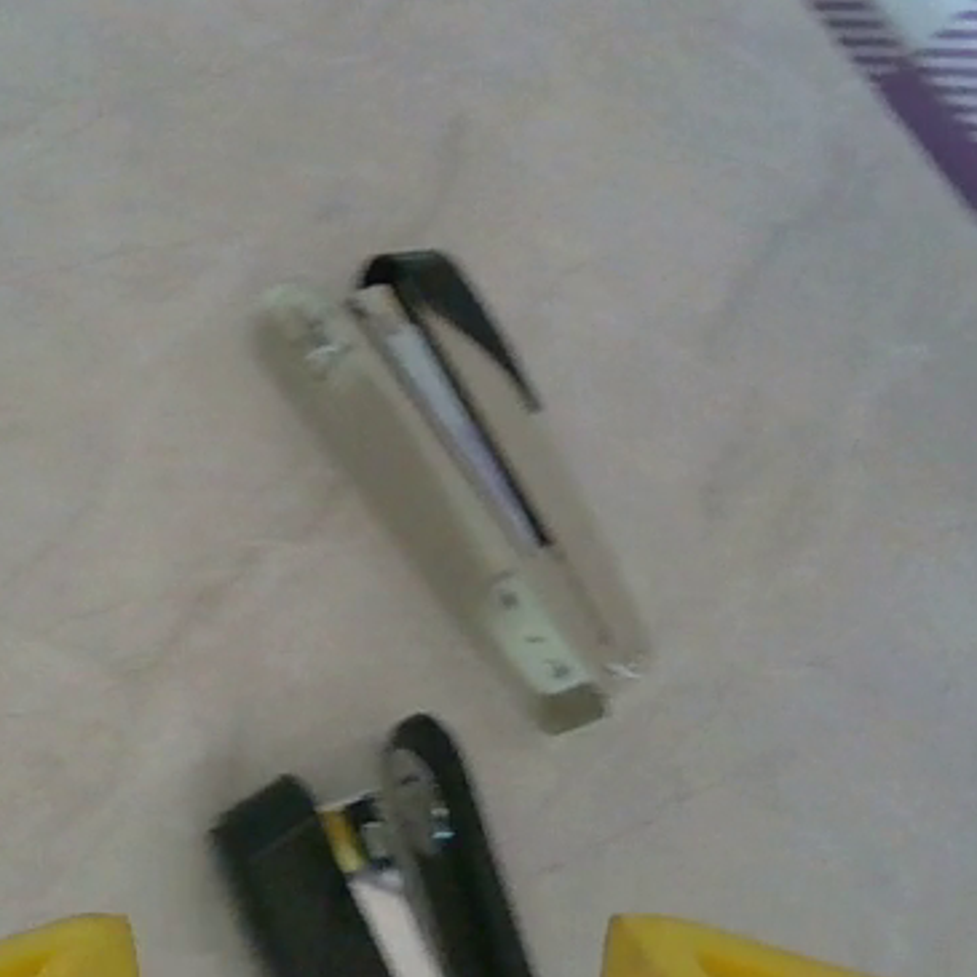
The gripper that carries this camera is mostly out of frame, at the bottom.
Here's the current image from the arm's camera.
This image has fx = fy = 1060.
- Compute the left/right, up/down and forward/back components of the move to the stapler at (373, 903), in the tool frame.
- Right by 0.2 cm, then down by 11.0 cm, then forward by 12.4 cm.
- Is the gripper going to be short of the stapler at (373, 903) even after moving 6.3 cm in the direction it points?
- Yep.
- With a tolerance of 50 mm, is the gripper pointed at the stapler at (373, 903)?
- Nope.
